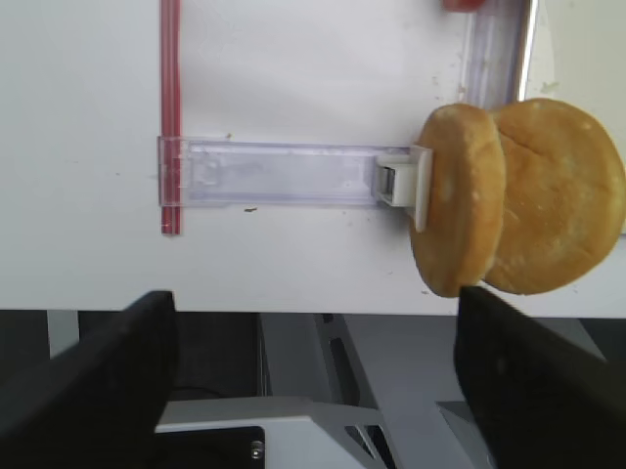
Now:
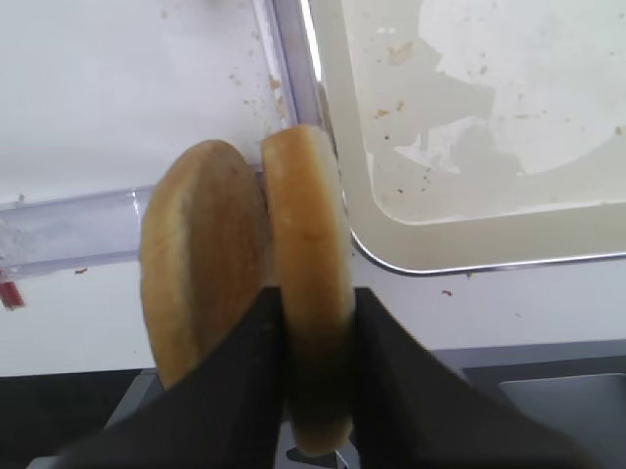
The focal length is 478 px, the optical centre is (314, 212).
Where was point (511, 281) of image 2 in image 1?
hidden
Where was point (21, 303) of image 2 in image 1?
[178, 232]
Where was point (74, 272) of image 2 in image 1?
[244, 209]
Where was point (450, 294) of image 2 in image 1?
hidden
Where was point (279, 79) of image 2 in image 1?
[465, 87]
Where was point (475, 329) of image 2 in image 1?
[544, 301]
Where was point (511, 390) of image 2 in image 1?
hidden
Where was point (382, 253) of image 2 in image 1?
hidden
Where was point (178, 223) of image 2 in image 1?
[493, 129]
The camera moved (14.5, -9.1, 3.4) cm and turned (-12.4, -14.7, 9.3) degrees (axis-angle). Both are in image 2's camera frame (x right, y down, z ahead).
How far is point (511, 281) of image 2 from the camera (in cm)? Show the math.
Match in image 1: hidden, so can't triangulate
Depth ≈ 21.3 cm
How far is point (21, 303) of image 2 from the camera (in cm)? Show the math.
Match in image 1: (178, 232)
Lens distortion: small
Without the rotation = (178, 232) rotated by (12.4, 14.7, -9.3) degrees = (300, 140)
Shift in x = 300 - 21 = 279 px
Pixels from centre = 300 - 314 = -14 px
Depth = (focal length · move right - pixels from centre · move ahead) / shift = (478 · 14.5 - (-14) · 3.4) / 279 = (6931 - (-47.6)) / 279 = 6978.6 / 279 = 25.0 cm
